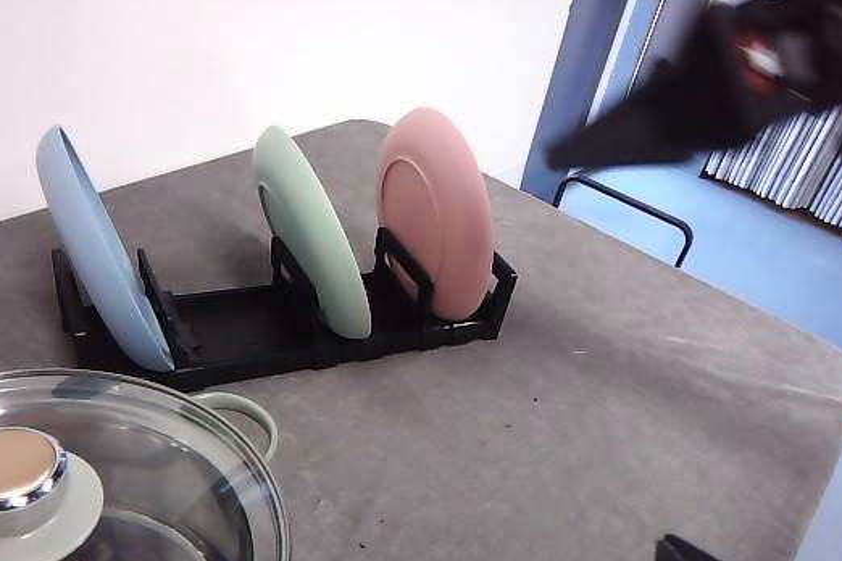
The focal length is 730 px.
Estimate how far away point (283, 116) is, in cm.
102.7
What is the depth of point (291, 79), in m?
0.998
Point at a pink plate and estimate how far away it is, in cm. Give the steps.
Position in the image: (433, 197)
Opposite edges: (390, 130), (487, 288)
Apparent size = √((487 - 390)² + (288 - 130)²) = 185 px
Physical size ≈ 17.3 cm
Depth = focal length · physical size / apparent size = 730 · 17.3 / 185 = 68.3 cm
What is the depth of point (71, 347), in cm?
64.1
